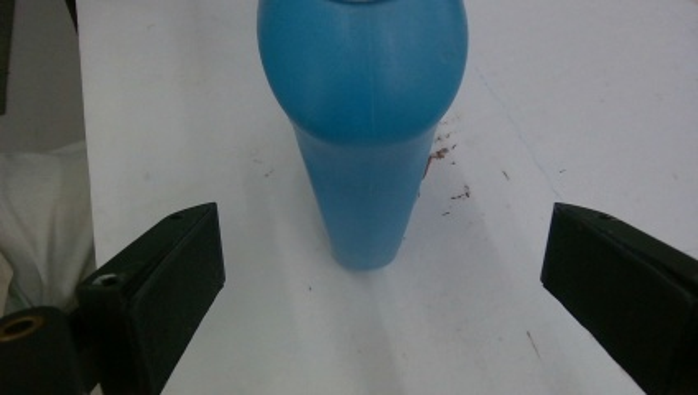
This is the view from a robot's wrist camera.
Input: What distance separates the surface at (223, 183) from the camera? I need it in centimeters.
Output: about 24.9cm
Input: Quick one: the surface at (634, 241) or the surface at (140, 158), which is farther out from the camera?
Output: the surface at (140, 158)
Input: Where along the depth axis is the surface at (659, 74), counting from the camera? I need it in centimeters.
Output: about 27.4cm
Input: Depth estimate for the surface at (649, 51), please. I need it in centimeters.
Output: about 28.2cm
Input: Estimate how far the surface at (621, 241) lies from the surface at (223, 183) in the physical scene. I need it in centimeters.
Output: about 22.7cm
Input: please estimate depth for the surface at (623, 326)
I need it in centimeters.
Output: about 7.2cm
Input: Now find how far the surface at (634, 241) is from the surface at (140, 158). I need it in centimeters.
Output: about 28.2cm
